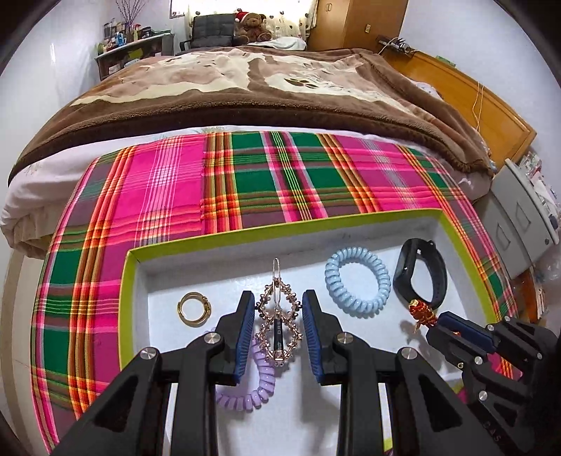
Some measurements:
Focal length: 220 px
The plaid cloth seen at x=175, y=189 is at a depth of 18.7 centimeters.
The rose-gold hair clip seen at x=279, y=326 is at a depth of 12.1 centimeters.
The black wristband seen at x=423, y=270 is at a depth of 16.9 centimeters.
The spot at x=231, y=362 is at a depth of 7.0 centimeters.
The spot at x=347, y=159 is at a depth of 24.5 centimeters.
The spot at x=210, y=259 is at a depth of 13.8 centimeters.
